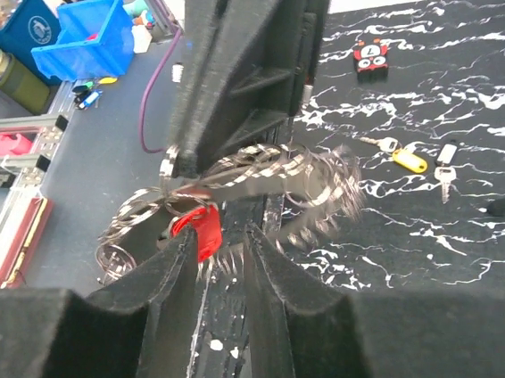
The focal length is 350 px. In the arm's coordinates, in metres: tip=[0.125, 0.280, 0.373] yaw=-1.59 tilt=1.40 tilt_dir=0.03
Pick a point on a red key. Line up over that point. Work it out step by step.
Red key: at (200, 229)
Going straight down, the gripper lands at: (220, 231)
Error right in the picture ≈ -0.004 m
Error up in the picture ≈ -0.003 m
Picture right, in the arm's axes = (cos(yaw), sin(yaw)) = (cos(-1.59), sin(-1.59)) = (-0.019, -1.000)
Picture up, in the arm's axes = (-sin(yaw), cos(yaw)) = (1.000, -0.019)
Move = error right × picture right + error up × picture up = -0.004 × (-0.019, -1.000) + (-0.003) × (1.000, -0.019) = (-0.003, 0.004) m
New position = tip + move = (0.125, 0.280) + (-0.003, 0.004) = (0.122, 0.284) m
Length of the move = √((-0.003)² + 0.004²) = 0.005 m
Already lined up (within 0.02 m)? 0.005 < 0.02, so yes
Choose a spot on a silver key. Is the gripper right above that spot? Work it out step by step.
Silver key: at (443, 171)
Going straight down, the gripper lands at: (220, 231)
Error right in the picture ≈ 0.208 m
Error up in the picture ≈ 0.198 m
Picture right, in the arm's axes = (cos(yaw), sin(yaw)) = (cos(-1.59), sin(-1.59)) = (-0.019, -1.000)
Picture up, in the arm's axes = (-sin(yaw), cos(yaw)) = (1.000, -0.019)
Move = error right × picture right + error up × picture up = 0.208 × (-0.019, -1.000) + 0.198 × (1.000, -0.019) = (0.194, -0.212) m
New position = tip + move = (0.125, 0.280) + (0.194, -0.212) = (0.319, 0.068) m
Length of the move = √(0.194² + (-0.212)²) = 0.287 m
Lined up (within 0.02 m)? 0.287 ≥ 0.02, so no
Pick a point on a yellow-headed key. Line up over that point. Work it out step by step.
Yellow-headed key: at (407, 158)
Going straight down, the gripper lands at: (220, 231)
Error right in the picture ≈ 0.169 m
Error up in the picture ≈ 0.227 m
Picture right, in the arm's axes = (cos(yaw), sin(yaw)) = (cos(-1.59), sin(-1.59)) = (-0.019, -1.000)
Picture up, in the arm's axes = (-sin(yaw), cos(yaw)) = (1.000, -0.019)
Move = error right × picture right + error up × picture up = 0.169 × (-0.019, -1.000) + 0.227 × (1.000, -0.019) = (0.224, -0.173) m
New position = tip + move = (0.125, 0.280) + (0.224, -0.173) = (0.349, 0.107) m
Length of the move = √(0.224² + (-0.173)²) = 0.283 m
Already lined up (within 0.02 m)? 0.283 ≥ 0.02, so no
